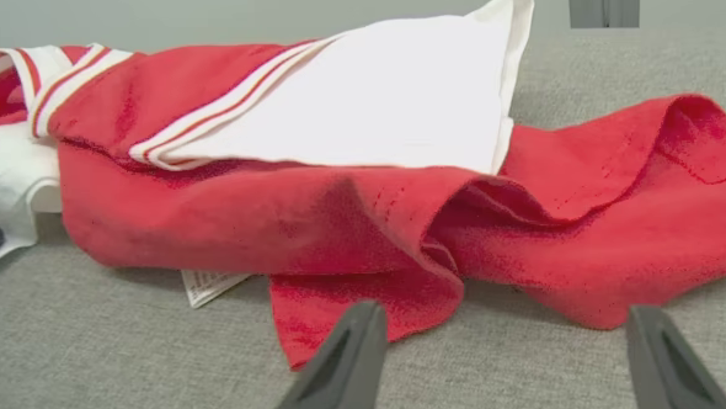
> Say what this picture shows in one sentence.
Crumpled red and white fabric lies on a grey textured surface, with two dark gripper fingers visible at the bottom of the view.
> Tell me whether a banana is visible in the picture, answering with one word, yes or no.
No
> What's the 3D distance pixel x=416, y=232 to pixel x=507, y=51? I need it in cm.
13.4 cm.
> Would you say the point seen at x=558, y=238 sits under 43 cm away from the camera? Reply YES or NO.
YES.
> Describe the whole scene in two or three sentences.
A loosely bunched red cloth stretches across a grey textured surface, with white fabric and red-and-white striped trim on top of it and at the left. A small white tag with print on it sticks out from beneath the red cloth. Two dark gripper fingers reach in from the bottom edge, and a pale wall is visible at the back.
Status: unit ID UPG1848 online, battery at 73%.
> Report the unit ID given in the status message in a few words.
UPG1848
